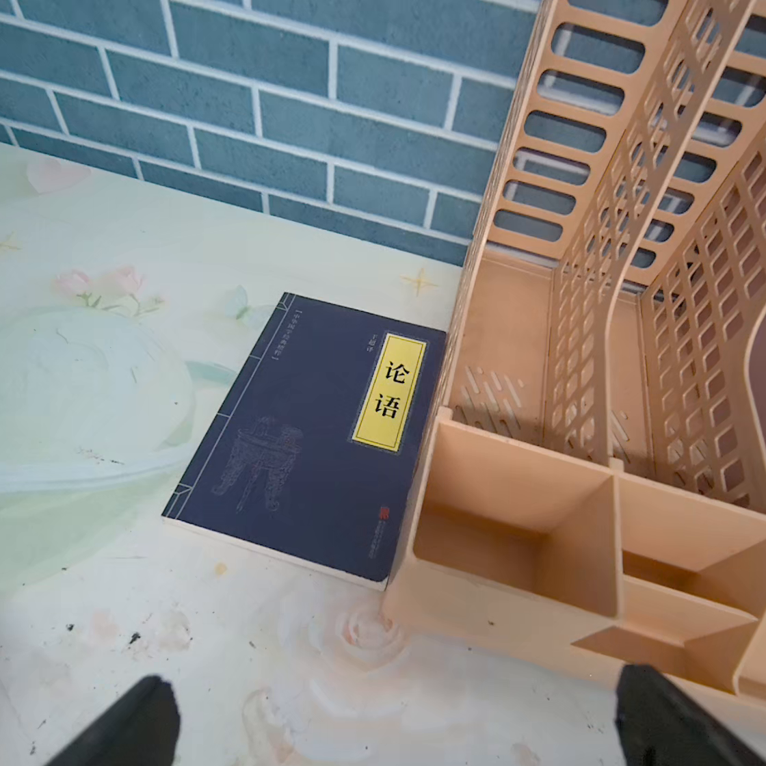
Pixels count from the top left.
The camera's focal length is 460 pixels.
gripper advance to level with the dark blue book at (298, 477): 7in
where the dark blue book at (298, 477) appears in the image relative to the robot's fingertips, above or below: above
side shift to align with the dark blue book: 2in left
